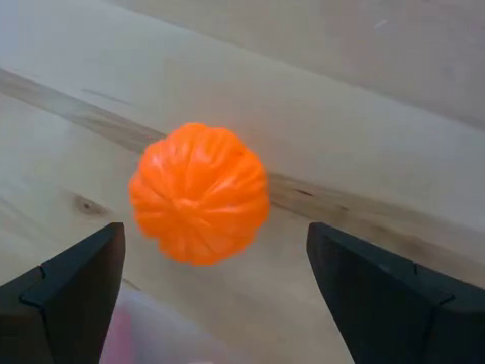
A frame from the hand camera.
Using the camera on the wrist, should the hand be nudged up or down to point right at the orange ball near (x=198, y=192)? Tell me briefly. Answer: Move the hand up.
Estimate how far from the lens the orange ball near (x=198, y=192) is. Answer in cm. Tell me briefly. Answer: Depth: 11 centimetres.
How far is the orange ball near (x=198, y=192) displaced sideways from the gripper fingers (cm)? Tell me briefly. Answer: Just about 1 centimetre left.
